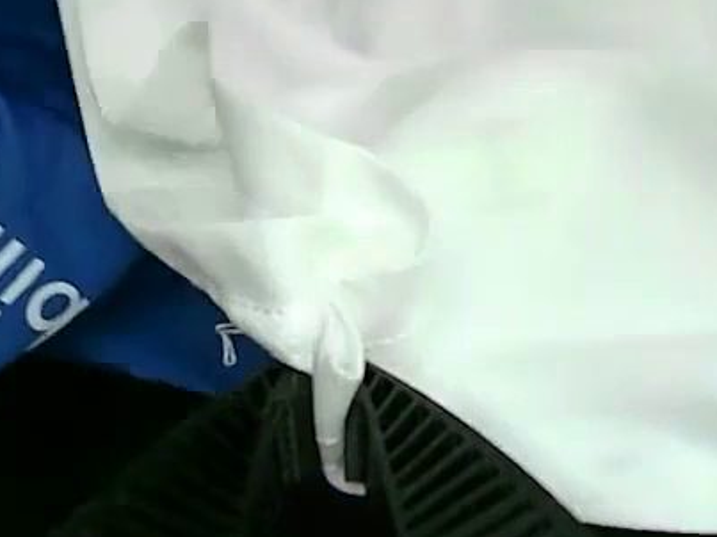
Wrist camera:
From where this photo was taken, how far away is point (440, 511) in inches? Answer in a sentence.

From the viewpoint of this photo, point (440, 511) is 3.8in away.

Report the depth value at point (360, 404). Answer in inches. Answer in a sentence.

The camera's distance to point (360, 404) comes out to 4.8in.

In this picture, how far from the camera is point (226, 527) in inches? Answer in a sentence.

The camera sees point (226, 527) at a depth of 3.7in.

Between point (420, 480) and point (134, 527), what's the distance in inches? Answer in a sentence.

The estimated distance from point (134, 527) to point (420, 480) is 1.4in.

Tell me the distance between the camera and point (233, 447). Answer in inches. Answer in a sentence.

The camera depth at point (233, 447) is 4.3in.

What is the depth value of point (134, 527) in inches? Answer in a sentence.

From the lens, point (134, 527) is about 3.6in away.

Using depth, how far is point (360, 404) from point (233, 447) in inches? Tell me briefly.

Straight-line distance, point (360, 404) to point (233, 447): 0.9in.

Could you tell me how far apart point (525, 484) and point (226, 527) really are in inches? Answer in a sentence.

The distance of point (525, 484) from point (226, 527) is about 1.4in.

